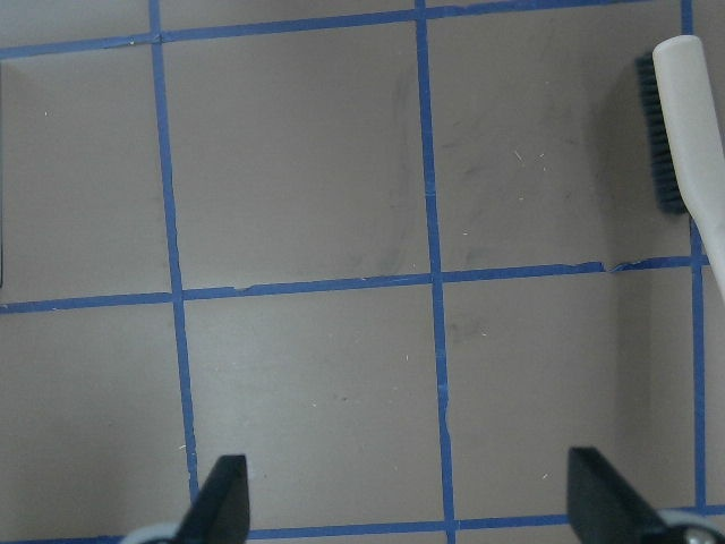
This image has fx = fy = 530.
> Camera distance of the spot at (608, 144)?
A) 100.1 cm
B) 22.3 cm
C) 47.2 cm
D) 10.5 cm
C) 47.2 cm
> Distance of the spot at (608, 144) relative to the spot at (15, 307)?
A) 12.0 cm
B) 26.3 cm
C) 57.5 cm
C) 57.5 cm
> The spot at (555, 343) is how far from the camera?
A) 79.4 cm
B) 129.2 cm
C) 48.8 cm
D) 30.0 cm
C) 48.8 cm
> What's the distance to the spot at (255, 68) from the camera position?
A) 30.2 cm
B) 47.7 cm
B) 47.7 cm
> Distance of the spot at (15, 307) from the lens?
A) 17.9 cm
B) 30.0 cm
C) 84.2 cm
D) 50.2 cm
D) 50.2 cm
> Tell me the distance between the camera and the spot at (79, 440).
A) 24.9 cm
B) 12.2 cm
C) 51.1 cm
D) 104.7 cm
C) 51.1 cm
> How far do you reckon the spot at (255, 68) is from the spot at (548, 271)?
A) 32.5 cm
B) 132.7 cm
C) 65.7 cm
A) 32.5 cm
